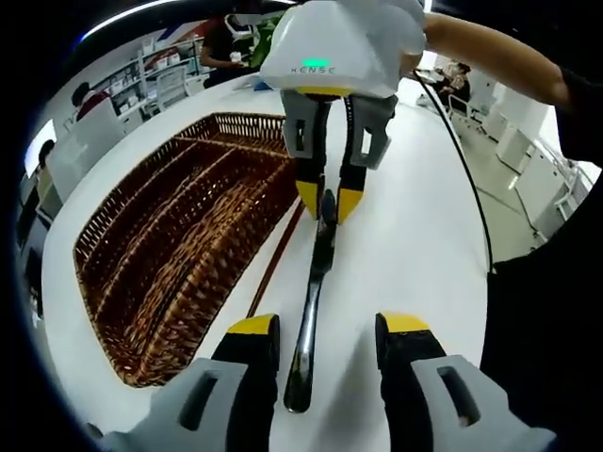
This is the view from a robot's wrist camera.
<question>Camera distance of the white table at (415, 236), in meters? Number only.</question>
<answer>0.197</answer>
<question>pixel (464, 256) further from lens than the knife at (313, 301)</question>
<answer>Yes</answer>
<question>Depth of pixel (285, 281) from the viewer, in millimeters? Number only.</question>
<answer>164</answer>
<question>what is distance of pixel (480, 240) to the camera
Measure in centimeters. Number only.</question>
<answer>19.7</answer>
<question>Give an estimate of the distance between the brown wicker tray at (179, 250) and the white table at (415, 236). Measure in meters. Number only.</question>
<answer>0.248</answer>
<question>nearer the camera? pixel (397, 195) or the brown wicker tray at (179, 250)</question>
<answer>brown wicker tray at (179, 250)</answer>
